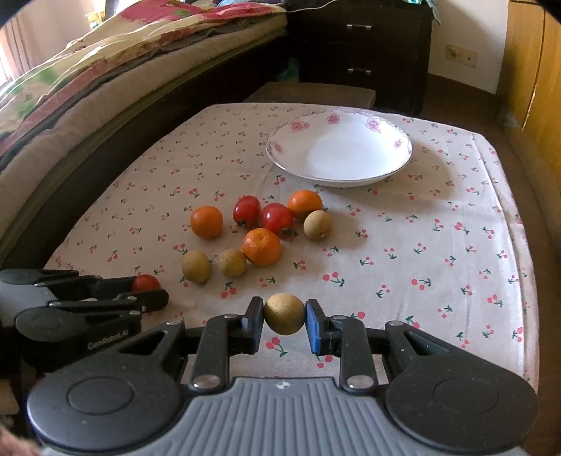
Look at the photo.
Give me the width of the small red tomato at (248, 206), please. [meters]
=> 0.027
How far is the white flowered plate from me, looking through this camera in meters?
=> 0.343
